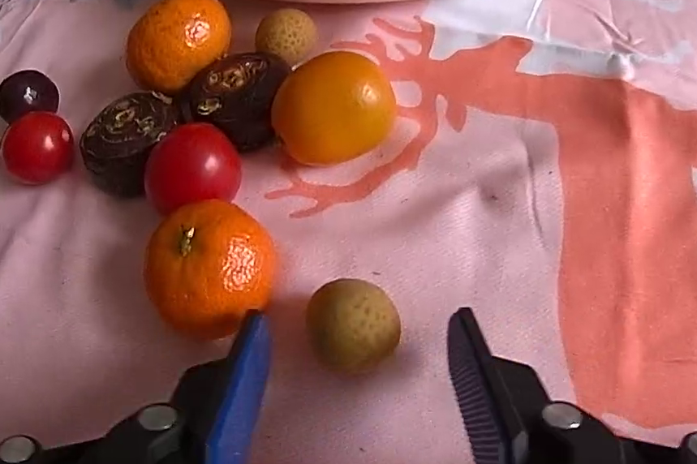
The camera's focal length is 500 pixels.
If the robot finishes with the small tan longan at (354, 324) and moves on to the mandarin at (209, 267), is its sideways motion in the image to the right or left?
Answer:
left
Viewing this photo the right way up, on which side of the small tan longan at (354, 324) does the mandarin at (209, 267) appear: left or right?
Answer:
left
